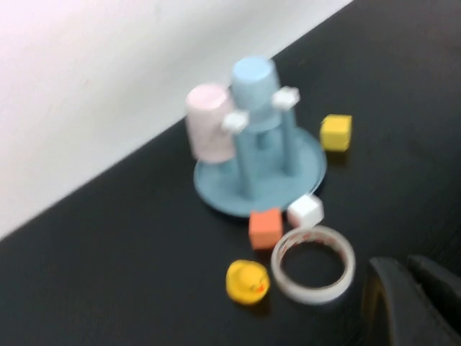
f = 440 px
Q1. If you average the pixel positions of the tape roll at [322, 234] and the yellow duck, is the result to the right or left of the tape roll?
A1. Left.

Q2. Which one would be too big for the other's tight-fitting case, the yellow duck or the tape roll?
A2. The tape roll.

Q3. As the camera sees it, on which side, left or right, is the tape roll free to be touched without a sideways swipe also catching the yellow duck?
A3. Right.

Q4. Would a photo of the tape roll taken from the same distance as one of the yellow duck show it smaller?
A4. No.

